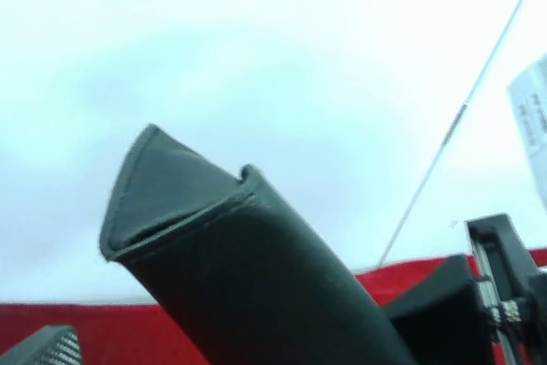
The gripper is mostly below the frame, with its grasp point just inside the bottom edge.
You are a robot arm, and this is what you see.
the long matte black wedge-shaped case at 271,309 side relative to gripper (left/right):
left
end effector to the long matte black wedge-shaped case at 271,309 axial:
5.3 cm
